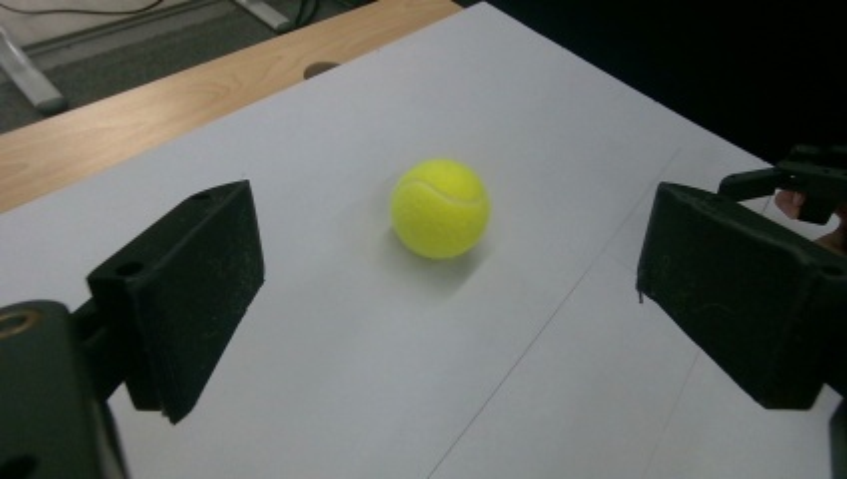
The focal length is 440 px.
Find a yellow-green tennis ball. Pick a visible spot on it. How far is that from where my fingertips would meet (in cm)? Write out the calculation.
Where the fingertips would meet: pixel (442, 220), depth ~ 10.8 cm
Yellow-green tennis ball: pixel (440, 198), depth ~ 26.5 cm
Ahead = object depth - fingertip depth = 26.5 - 10.8 = 15.7 cm
Right of the fingertips ~ 0.6 cm
Down from the fingertips ~ -2.0 cm
Total distance = sqrt(ahead**2 + right**2 + down**2) = sqrt(15.7**2 + 0.6**2 + (-2.0)**2) = 15.8 cm
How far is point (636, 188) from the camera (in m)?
0.396
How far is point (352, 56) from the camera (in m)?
0.479
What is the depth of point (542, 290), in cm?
31.0
